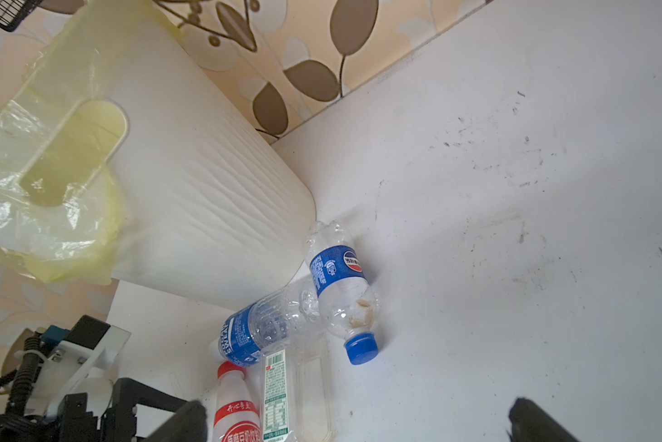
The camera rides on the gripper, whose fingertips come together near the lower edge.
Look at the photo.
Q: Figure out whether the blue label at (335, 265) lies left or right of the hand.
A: left
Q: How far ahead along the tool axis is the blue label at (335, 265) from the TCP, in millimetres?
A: 223 millimetres
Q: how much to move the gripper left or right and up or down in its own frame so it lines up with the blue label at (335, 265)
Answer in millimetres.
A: 24 millimetres left; 76 millimetres down
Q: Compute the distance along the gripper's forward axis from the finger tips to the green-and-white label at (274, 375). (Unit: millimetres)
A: 157 millimetres
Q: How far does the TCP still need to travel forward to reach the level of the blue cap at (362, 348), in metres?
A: 0.160 metres
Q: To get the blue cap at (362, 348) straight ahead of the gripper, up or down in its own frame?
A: down
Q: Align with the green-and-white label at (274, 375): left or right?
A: left
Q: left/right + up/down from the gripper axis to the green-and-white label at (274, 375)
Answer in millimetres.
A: 84 millimetres left; 157 millimetres down
